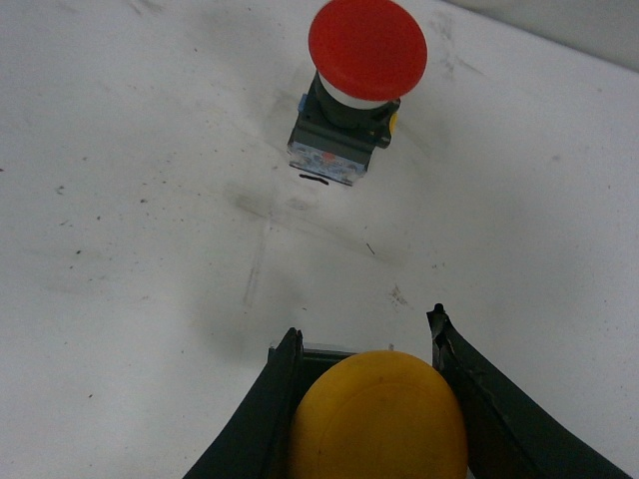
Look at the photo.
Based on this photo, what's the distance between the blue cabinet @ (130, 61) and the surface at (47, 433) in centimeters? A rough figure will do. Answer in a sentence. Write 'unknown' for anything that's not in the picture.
unknown
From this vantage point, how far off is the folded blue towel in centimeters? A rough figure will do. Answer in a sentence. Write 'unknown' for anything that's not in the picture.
unknown
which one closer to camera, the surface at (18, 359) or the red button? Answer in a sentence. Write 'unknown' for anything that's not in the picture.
The red button sits closer.
